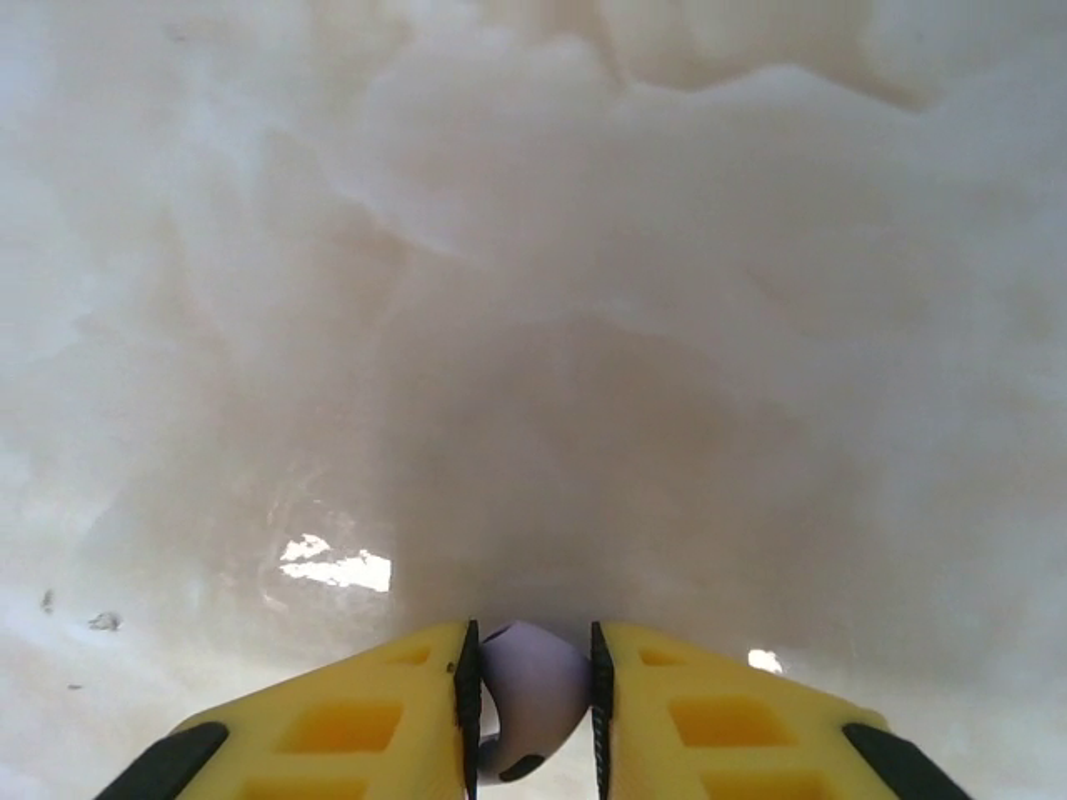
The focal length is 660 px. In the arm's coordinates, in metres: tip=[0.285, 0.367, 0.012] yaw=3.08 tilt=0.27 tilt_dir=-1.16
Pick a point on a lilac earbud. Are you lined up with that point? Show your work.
Lilac earbud: at (536, 675)
Spot straight below the gripper: (538, 654)
Gap right in the picture ≈ 0.000 m
Gap up in the picture ≈ 0.000 m
Picture right, in the arm's axes = (cos(yaw), sin(yaw)) = (cos(3.08), sin(3.08)) = (-0.998, 0.062)
Picture up, in the arm's axes = (-sin(yaw), cos(yaw)) = (-0.062, -0.998)
Move = gap right × picture right + gap up × picture up = 0.000 × (-0.998, 0.062) + 0.000 × (-0.062, -0.998) = (0.000, 0.000) m
New position = tip + move = (0.285, 0.367) + (0.000, 0.000) = (0.285, 0.367) m
Distance to move = √(0.000² + 0.000²) = 0.000 m
Lined up (within 0.02 m)? 0.000 < 0.02, so yes
